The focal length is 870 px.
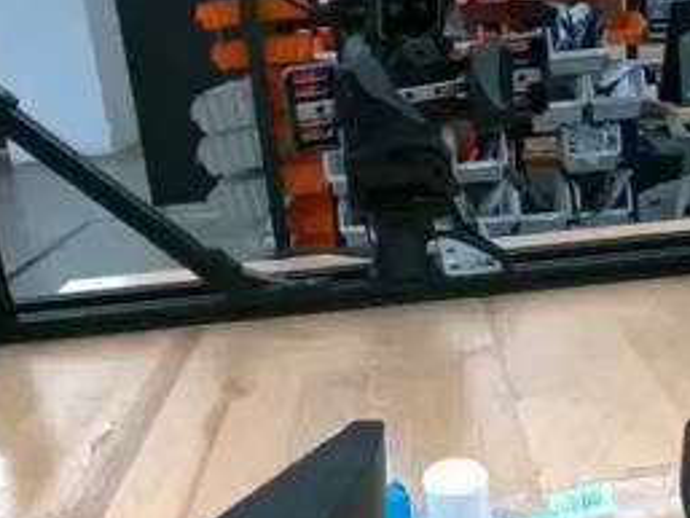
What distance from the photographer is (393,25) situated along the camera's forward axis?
589mm

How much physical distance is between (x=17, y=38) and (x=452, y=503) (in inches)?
220.41

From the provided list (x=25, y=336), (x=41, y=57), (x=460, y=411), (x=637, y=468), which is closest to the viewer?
(x=637, y=468)

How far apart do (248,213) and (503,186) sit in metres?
0.941

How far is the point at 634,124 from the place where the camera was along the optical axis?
245.3 cm

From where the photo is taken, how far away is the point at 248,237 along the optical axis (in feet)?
9.914

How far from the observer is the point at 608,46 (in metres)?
2.259

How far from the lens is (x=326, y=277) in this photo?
783mm

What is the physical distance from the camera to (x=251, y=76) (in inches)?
108.11

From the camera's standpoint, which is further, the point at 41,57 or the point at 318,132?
the point at 41,57

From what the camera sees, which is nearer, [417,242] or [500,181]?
[417,242]

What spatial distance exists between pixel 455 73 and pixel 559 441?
10.16 inches

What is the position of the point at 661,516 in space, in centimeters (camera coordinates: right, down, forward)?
(15.4, 12.5, 40.2)

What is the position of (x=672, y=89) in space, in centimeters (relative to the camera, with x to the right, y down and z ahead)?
(87.5, -45.2, 225.6)

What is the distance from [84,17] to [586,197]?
379.3 cm

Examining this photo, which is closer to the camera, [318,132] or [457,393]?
[457,393]

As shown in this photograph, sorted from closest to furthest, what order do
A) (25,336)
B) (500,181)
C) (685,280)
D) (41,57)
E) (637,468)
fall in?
(637,468) → (685,280) → (25,336) → (500,181) → (41,57)

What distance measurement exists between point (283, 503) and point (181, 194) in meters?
4.428

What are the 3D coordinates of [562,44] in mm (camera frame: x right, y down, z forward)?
(571, -560, 2247)

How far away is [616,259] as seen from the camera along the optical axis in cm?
74.4

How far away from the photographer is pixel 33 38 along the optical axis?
17.589 ft

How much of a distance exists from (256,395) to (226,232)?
2.571 meters

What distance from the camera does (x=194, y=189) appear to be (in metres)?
4.407
